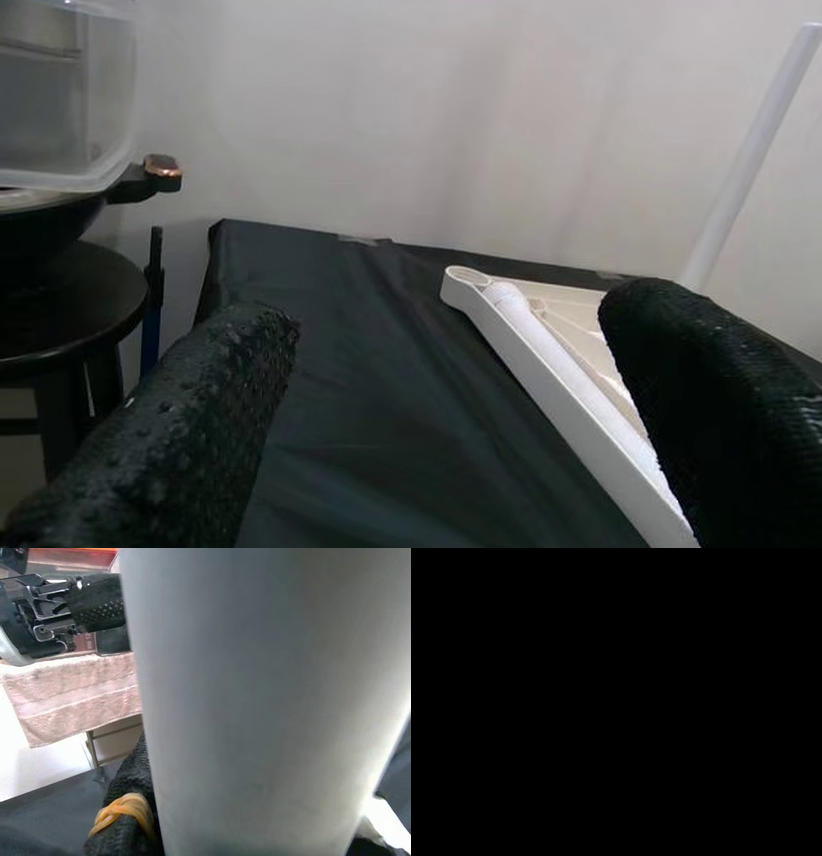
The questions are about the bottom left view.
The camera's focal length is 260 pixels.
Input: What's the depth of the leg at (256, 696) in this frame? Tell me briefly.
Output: In camera coordinates, the leg at (256, 696) has a depth of 1.6 inches.
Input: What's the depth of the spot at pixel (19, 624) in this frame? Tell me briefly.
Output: In camera coordinates, the spot at pixel (19, 624) has a depth of 6.7 inches.
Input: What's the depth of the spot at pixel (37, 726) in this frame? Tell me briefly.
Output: In camera coordinates, the spot at pixel (37, 726) has a depth of 27.3 inches.
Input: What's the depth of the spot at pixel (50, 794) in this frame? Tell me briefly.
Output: In camera coordinates, the spot at pixel (50, 794) has a depth of 9.5 inches.
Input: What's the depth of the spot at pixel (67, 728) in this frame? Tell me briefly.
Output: In camera coordinates, the spot at pixel (67, 728) has a depth of 29.2 inches.
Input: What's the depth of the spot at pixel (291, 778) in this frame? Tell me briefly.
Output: In camera coordinates, the spot at pixel (291, 778) has a depth of 1.8 inches.
